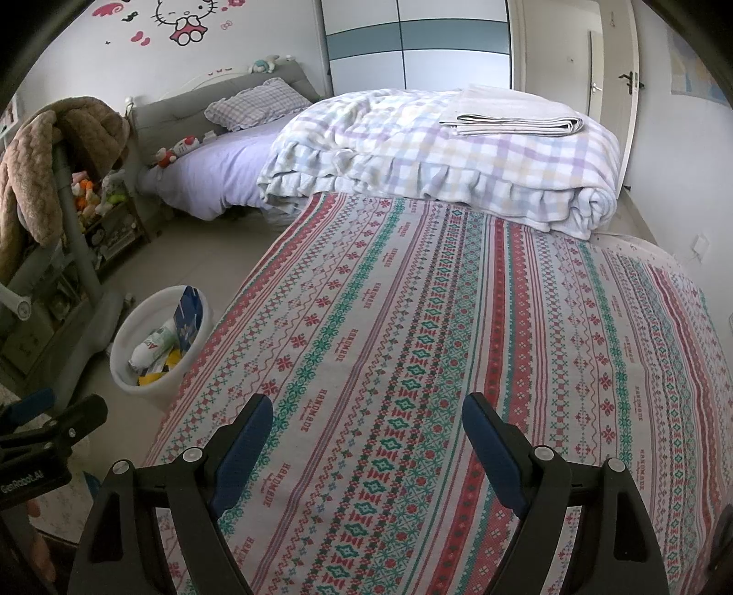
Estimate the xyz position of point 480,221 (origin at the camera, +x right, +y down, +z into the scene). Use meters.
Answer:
(0.167, -0.151, 0.382)

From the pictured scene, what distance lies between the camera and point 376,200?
0.427 m

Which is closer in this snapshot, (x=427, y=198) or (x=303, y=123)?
(x=427, y=198)

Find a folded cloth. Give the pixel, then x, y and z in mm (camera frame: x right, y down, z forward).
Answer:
[518, 119], at (206, -279, 274)

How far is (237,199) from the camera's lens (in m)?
0.751

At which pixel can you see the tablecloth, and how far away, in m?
[458, 321], 0.267 m

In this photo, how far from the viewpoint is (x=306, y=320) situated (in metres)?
0.285

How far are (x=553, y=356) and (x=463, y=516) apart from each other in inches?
6.58

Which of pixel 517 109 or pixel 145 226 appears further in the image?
pixel 145 226

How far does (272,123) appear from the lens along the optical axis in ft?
3.736

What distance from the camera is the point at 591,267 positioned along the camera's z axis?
0.306m

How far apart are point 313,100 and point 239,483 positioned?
2343mm

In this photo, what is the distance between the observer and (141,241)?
4.011ft

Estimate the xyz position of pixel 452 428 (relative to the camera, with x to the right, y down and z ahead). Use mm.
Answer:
(63, 81, 198)

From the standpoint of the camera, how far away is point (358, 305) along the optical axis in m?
0.292

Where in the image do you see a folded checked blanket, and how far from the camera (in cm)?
(435, 156), 35.0 cm

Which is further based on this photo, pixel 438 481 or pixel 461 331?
pixel 461 331

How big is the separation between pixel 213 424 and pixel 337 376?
0.122 meters

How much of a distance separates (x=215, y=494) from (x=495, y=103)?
51.4cm

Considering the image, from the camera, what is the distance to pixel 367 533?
0.494 feet
